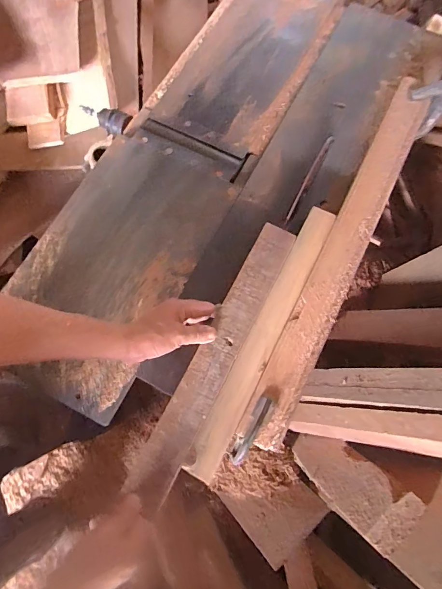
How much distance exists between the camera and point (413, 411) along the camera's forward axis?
0.624 m

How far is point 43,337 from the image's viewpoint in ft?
1.339

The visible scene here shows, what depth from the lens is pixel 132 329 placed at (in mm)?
467

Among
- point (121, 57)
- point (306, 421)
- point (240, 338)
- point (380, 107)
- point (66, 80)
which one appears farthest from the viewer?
point (121, 57)

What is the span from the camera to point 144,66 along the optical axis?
3.920ft

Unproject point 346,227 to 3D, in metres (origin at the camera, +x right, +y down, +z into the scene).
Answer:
(0.207, -0.110, 0.605)

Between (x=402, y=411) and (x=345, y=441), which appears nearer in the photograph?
(x=402, y=411)

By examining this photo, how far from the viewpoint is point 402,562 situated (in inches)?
22.48

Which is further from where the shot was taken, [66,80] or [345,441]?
[66,80]

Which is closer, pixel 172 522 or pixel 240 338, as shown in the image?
pixel 240 338

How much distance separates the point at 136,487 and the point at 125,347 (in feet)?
0.589

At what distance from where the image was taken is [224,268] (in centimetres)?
61.7

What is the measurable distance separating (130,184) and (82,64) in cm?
71.9

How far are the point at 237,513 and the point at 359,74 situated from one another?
3.368ft

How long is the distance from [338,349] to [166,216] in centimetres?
59.3

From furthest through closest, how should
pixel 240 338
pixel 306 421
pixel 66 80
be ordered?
1. pixel 66 80
2. pixel 306 421
3. pixel 240 338

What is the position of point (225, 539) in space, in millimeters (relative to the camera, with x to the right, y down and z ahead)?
(12, 644, 963)

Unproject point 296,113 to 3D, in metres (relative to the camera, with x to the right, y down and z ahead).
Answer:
(0.150, -0.361, 0.728)

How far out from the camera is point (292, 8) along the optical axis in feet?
2.649

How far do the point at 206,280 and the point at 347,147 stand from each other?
1.288 feet

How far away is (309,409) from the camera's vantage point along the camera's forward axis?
82.7cm

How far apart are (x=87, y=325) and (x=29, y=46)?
100.3cm

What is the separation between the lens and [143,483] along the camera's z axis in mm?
472
